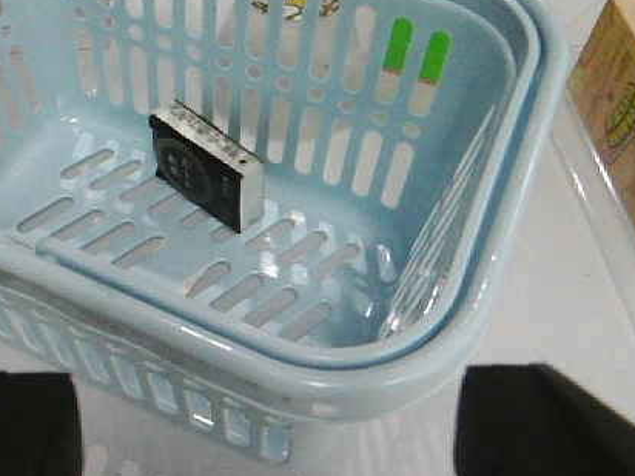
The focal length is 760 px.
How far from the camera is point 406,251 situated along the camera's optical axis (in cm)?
45.6

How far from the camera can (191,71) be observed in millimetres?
441

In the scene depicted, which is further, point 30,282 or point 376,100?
point 376,100

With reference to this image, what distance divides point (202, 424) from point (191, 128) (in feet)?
0.544

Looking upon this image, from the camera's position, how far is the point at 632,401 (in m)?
0.442

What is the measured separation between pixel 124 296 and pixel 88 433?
19.3 centimetres

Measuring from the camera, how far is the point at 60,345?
0.370 meters

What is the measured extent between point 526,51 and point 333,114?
127 mm

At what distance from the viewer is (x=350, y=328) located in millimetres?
436

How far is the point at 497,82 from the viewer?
34.4cm

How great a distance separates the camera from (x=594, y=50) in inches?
20.77

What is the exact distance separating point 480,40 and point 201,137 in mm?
163

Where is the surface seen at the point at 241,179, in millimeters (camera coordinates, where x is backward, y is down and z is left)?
(-423, -33, 43)

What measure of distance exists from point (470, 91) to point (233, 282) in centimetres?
17.3

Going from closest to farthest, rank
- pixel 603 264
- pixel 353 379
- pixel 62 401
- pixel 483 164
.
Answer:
pixel 62 401, pixel 353 379, pixel 483 164, pixel 603 264

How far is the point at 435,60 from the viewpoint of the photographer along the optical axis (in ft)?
1.282

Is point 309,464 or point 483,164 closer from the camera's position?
point 483,164

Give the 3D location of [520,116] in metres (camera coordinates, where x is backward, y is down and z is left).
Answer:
(-0.298, -0.047, -0.077)

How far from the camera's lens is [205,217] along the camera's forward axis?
47.0 cm

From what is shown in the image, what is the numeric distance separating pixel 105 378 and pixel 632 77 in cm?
36.3

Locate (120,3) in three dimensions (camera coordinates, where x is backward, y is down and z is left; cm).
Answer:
(-41.9, -13.2, 11.1)

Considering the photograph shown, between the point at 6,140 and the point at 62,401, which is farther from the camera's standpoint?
the point at 6,140

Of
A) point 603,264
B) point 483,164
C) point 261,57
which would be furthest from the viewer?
point 603,264
